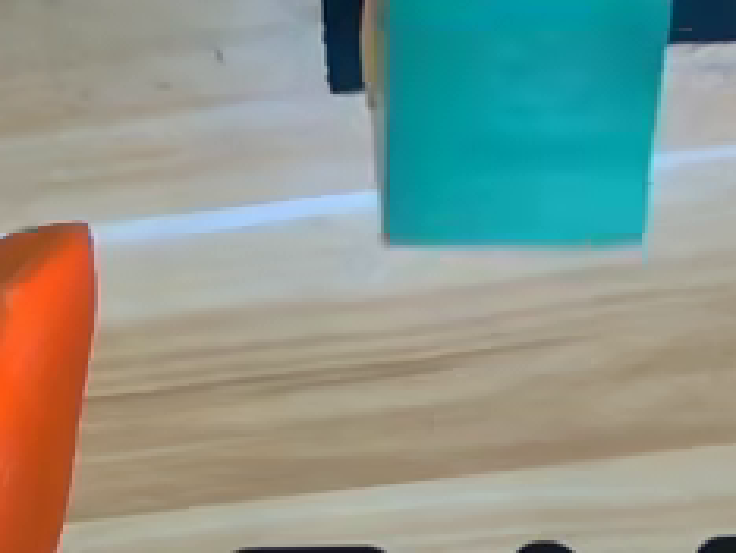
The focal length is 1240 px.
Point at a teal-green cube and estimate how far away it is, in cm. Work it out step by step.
Location: (520, 58)
Opposite edges: (379, 87), (658, 87)
Apparent size = 658 − 379 = 279 px
Real size ≈ 4.1 cm
Distance from the camera = focal length × real size / apparent size = 1240 × 4.1 / 279 = 18.2 cm
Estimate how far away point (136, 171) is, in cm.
31.2
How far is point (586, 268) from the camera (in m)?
0.33
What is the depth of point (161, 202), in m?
0.32
